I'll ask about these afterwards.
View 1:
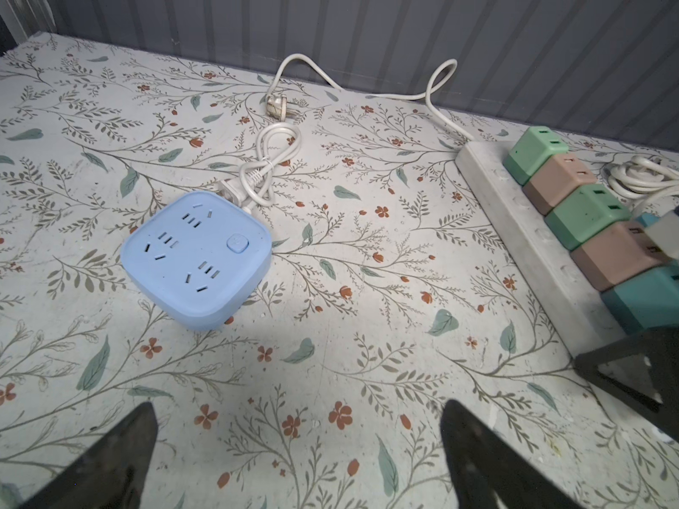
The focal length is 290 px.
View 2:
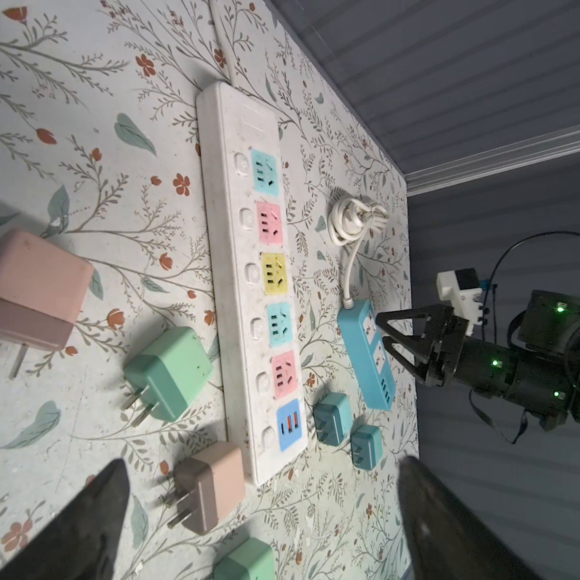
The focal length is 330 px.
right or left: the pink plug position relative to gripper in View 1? Right
